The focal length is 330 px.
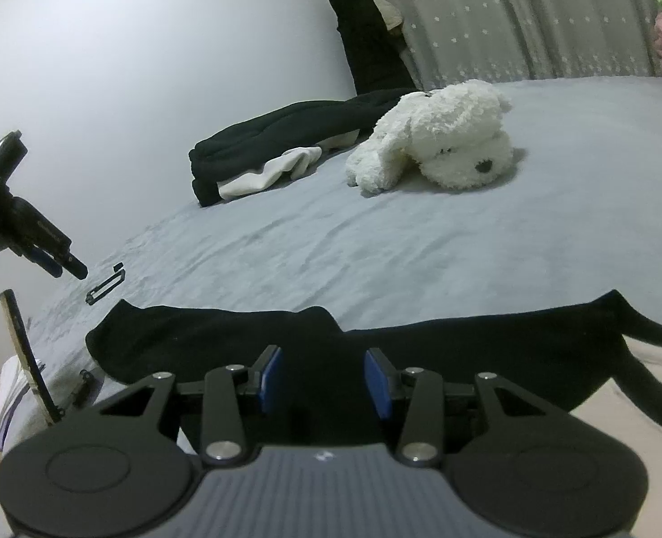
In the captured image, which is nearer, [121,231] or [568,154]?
[568,154]

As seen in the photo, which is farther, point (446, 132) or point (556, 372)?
point (446, 132)

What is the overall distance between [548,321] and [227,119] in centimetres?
180.5

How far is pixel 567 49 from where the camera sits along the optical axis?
122.6cm

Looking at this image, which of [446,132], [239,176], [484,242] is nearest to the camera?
[484,242]

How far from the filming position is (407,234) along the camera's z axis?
0.307 metres

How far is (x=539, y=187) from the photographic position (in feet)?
0.945

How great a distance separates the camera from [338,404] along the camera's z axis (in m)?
0.156

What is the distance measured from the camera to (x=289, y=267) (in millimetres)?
338

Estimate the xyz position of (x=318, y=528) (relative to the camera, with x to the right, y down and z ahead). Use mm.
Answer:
(-1, 38, 39)

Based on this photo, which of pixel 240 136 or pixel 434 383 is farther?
pixel 240 136

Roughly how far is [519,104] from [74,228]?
5.483 feet

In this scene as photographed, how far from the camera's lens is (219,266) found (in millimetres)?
417

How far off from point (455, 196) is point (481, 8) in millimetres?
1996

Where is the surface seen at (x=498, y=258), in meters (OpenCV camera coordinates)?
(0.122, -0.008, 0.226)

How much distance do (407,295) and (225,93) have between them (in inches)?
69.36

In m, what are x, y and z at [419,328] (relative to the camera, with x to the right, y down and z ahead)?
(0.050, 0.033, 0.184)

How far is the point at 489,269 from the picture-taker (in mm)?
220

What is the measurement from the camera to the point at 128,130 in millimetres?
1290

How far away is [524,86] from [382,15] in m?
1.531

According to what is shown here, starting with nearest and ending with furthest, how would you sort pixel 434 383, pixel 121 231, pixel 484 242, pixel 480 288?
pixel 434 383, pixel 480 288, pixel 484 242, pixel 121 231

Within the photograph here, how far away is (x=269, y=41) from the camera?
1688 mm

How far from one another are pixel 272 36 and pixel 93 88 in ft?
3.595
